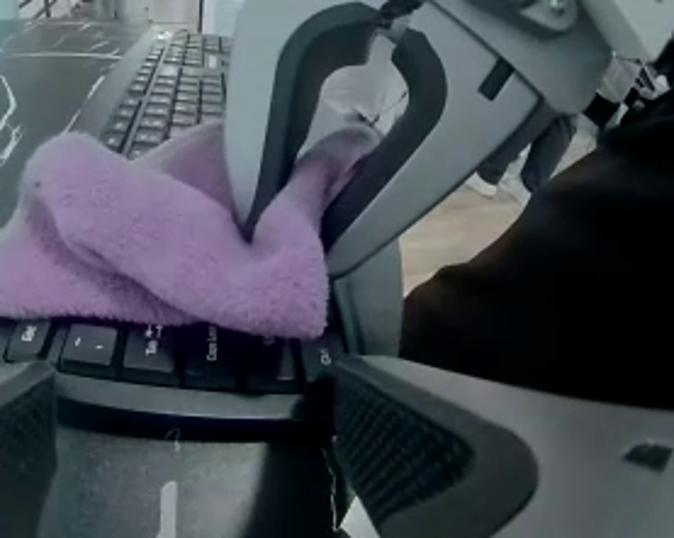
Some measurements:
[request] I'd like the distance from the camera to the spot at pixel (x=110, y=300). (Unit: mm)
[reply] It's roughly 102 mm from the lens.
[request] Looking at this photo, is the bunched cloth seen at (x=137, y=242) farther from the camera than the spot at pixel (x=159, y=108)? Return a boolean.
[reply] false
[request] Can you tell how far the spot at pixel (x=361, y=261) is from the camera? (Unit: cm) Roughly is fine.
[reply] That's 15 cm.
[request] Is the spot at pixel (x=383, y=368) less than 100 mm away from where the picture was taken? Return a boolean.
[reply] true
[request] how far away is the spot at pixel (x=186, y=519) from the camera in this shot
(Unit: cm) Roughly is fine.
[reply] Maybe 10 cm.
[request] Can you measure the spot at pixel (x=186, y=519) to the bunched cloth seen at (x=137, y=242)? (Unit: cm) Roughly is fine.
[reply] About 9 cm.
